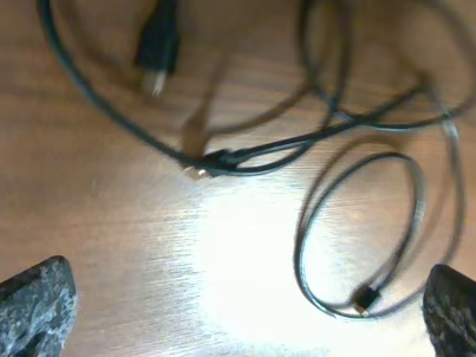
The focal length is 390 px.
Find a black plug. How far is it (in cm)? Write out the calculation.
Location: (155, 52)
Endpoints: (140, 40), (177, 48)
Apparent size = sqrt((177 - 140)^2 + (48 - 40)^2) = 38 px
Physical size: about 2.2 cm
Distance = focal length * physical size / apparent size = 390 * 2.2 / 38 = 22.6 cm
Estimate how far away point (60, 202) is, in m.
0.215
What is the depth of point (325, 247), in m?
0.334
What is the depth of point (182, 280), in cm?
26.5
